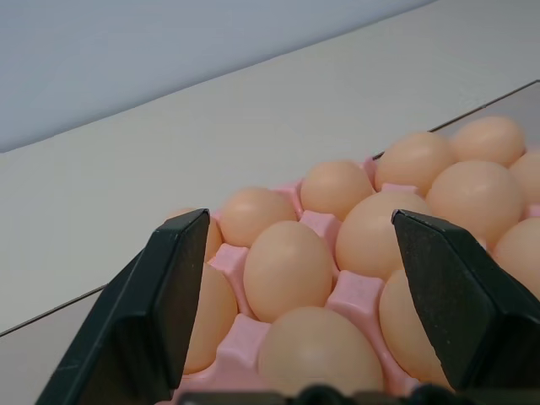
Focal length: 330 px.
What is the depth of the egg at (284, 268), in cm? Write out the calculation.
Actual size ≈ 3.9 cm
Endpoints: (244, 282), (330, 254)
Size in the image = √((330 − 244)² + (282 − 254)²) = 90 px
Depth = focal length × actual size ÷ size in the image = 330 × 3.9 ÷ 90 = 14.3 cm
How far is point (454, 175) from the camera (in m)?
0.15
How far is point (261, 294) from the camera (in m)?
0.14
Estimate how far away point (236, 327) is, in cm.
13.0
